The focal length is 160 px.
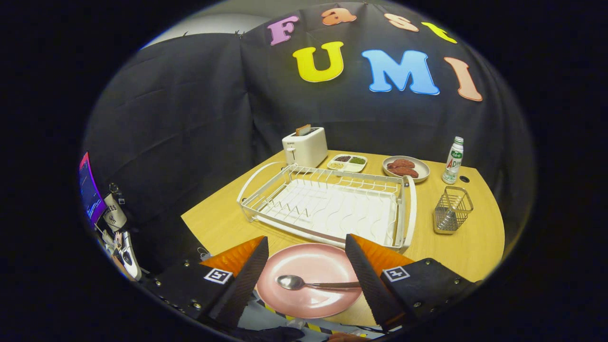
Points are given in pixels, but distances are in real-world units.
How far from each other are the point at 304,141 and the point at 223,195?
1.369 feet

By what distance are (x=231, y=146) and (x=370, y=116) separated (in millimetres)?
919

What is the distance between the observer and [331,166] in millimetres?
660

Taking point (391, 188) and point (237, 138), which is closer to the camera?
point (391, 188)

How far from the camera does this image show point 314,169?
20.11 inches

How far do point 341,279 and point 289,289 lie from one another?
0.09 metres

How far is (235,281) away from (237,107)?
3.872ft

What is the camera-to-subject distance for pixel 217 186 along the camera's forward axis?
0.96 m

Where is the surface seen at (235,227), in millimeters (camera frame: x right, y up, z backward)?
(-208, -165, -391)

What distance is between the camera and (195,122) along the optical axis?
71.4 centimetres

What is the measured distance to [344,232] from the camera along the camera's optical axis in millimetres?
325

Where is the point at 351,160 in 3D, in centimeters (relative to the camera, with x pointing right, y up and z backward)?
(19.7, 8.6, -68.5)

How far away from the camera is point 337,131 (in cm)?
81.0

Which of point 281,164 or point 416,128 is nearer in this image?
point 416,128

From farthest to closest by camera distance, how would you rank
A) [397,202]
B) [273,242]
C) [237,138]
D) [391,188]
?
[237,138] → [391,188] → [397,202] → [273,242]

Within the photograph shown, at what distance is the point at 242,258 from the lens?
0.09 meters

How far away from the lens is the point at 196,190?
0.83 m

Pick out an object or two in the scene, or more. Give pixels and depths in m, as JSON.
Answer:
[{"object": "spoon", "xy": [299, 283], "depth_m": 0.209}, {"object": "plate", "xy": [308, 265], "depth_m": 0.249}]
